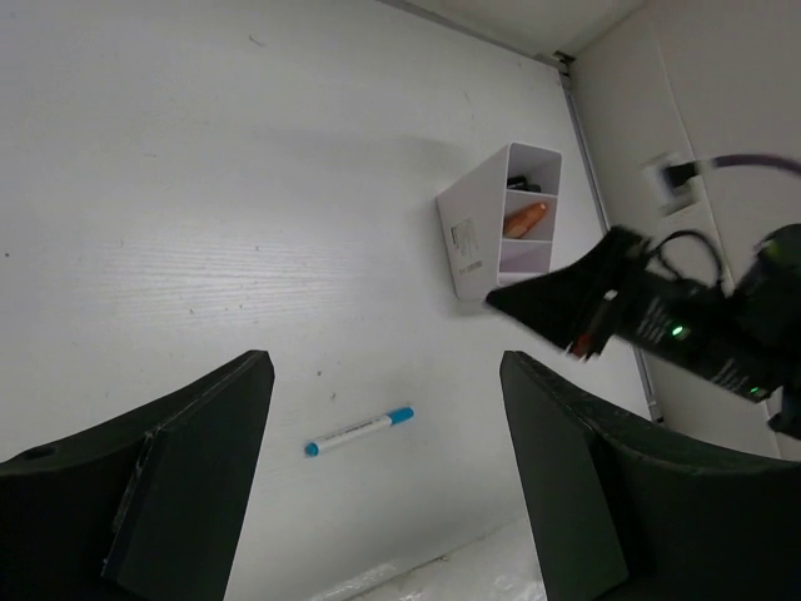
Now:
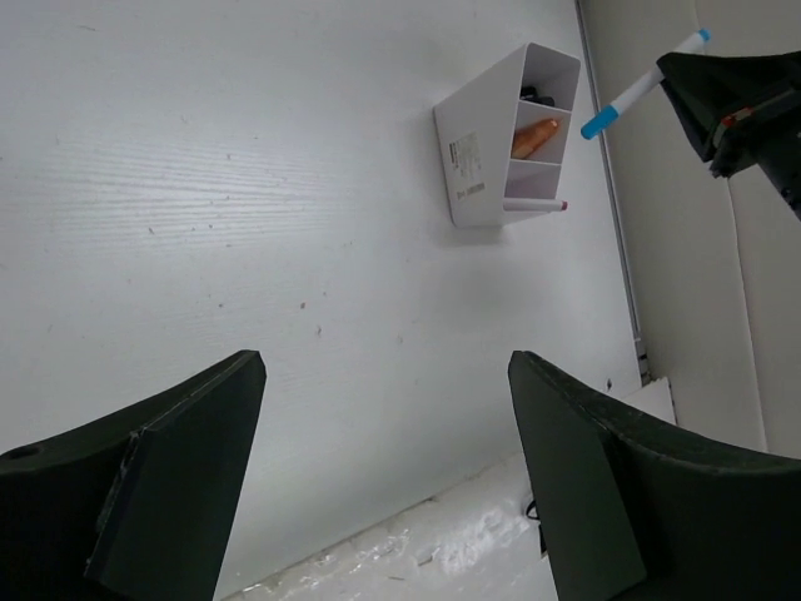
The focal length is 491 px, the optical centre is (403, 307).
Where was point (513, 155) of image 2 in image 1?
[507, 236]
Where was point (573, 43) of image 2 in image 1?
[566, 133]
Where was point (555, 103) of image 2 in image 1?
[541, 189]
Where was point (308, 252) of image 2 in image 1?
[324, 326]
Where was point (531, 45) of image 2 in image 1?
[513, 144]
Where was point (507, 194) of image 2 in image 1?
[502, 270]
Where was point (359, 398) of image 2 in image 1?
[371, 458]
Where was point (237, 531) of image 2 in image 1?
[256, 581]
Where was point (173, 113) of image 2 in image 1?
[213, 215]
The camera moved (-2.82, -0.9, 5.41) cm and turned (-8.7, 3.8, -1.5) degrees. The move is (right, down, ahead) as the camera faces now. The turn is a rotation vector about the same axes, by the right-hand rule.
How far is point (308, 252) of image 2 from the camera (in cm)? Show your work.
Match in image 1: (324, 326)
Lens distortion: small
With the camera's turn undone = (324, 326) rotated by (8.7, -3.8, 1.5) degrees = (290, 248)
Disparity in x = 290 - 308 = -18 px
Pixels from centre = 290 - 403 = -113 px
Depth = (focal length * move right - pixels from centre * move ahead) / disparity = (491 * (-2.82) - (-113) * 5.41) / (-18) = (-1384.62 - (-611.33)) / (-18) = -773.29 / (-18) = 43.0 cm
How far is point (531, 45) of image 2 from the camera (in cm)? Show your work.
Match in image 1: (513, 144)
Lens distortion: small
With the camera's turn undone = (513, 144) rotated by (8.7, -3.8, 1.5) degrees = (491, 62)
Disparity in x = 491 - 531 = -40 px
Pixels from centre = 491 - 403 = 88 px
Depth = (focal length * move right - pixels from centre * move ahead) / disparity = (491 * (-2.82) - 88 * 5.41) / (-40) = (-1384.62 - 476.08) / (-40) = -1860.7 / (-40) = 46.5 cm
